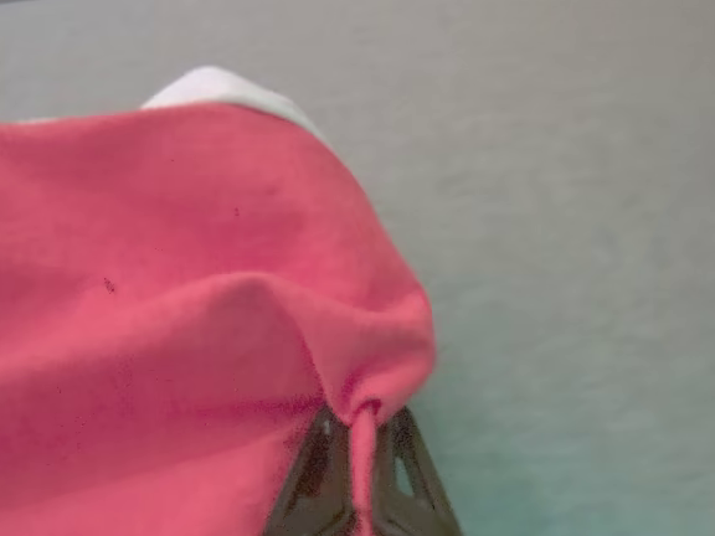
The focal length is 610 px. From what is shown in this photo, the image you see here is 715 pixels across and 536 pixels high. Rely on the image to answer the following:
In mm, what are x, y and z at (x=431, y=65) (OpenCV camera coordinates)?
(26, -69, 228)

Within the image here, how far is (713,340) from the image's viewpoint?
14.4cm

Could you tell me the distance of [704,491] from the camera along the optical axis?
0.395 ft

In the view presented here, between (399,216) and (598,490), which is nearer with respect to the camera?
(598,490)

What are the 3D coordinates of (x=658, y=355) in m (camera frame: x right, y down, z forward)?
(0.071, 0.020, 0.142)

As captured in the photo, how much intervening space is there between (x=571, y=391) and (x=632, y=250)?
0.048 meters

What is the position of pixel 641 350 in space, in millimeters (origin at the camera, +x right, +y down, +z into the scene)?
(67, 19, 143)

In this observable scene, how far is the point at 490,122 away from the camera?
20.3 centimetres

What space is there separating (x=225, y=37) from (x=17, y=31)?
8.6 cm

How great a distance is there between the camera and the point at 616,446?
0.127 m

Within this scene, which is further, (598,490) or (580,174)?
(580,174)

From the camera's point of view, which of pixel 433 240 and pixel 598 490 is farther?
pixel 433 240

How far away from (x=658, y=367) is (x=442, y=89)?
0.119m

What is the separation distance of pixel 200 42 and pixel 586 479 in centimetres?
20.8

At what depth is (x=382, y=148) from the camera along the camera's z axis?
0.637 feet

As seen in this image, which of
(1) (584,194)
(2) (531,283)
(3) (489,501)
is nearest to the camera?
(3) (489,501)

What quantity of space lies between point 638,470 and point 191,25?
0.750ft

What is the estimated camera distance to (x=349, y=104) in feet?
0.693

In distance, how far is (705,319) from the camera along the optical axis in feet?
0.487

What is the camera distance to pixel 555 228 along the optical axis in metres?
0.169

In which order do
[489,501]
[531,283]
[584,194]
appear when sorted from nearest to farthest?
[489,501], [531,283], [584,194]

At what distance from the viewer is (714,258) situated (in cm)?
16.1

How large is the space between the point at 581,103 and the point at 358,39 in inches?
3.38
